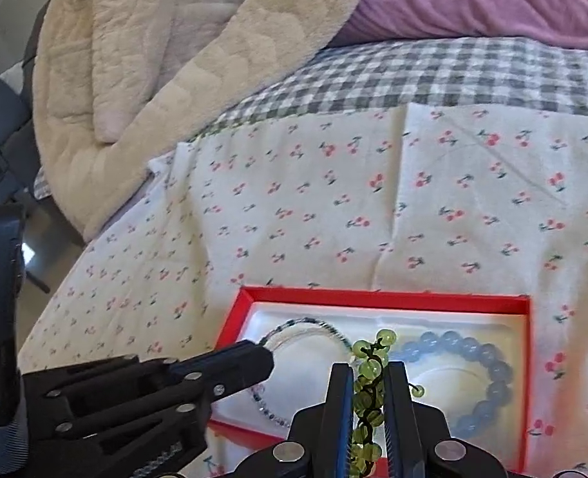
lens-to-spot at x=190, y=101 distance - 0.567 m.
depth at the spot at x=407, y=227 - 0.306 m.
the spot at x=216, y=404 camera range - 0.222 m.
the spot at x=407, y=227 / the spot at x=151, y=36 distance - 0.609 m.
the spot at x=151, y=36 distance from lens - 0.633 m.
